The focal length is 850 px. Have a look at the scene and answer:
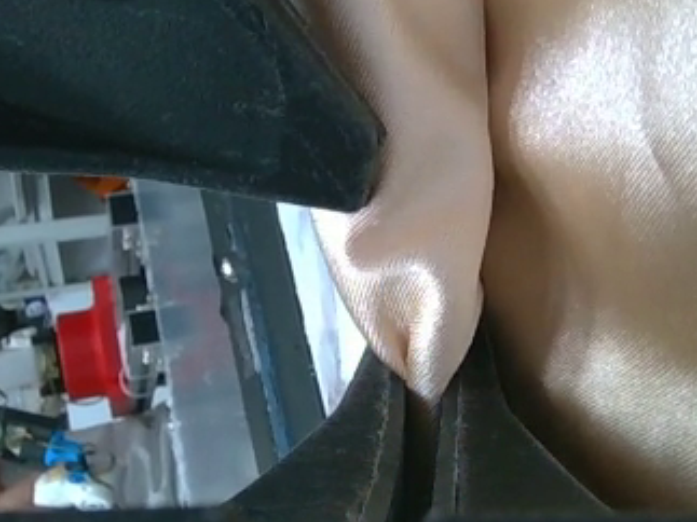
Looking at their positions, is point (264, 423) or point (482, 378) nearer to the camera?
point (482, 378)

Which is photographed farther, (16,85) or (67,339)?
(67,339)

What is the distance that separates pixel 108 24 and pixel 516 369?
3.22 inches

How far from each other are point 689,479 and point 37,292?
2397 millimetres

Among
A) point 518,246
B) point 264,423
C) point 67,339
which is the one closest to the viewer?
point 518,246

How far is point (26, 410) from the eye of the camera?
1.083 metres

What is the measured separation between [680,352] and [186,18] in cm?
6.8

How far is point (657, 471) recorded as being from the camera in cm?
10.6

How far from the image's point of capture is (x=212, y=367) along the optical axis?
499mm

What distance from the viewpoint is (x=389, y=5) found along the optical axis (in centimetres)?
11.4

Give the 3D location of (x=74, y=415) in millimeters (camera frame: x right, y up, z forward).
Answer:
(-327, -187, 1085)

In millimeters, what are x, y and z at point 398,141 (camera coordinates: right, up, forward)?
(7, 16, 114)

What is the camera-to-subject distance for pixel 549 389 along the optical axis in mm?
130

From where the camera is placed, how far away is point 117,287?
0.937 metres

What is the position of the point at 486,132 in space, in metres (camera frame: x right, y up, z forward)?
(0.021, 0.019, 0.124)

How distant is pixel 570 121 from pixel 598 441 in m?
0.046

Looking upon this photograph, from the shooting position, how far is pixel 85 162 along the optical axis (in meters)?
0.104

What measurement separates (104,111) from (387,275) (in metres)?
0.041

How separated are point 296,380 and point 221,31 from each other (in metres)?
0.222

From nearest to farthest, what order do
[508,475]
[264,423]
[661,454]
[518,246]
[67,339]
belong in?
[508,475] < [661,454] < [518,246] < [264,423] < [67,339]

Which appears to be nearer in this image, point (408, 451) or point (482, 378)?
point (408, 451)

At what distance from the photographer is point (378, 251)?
0.379 feet

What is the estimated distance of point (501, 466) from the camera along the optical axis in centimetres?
8.7
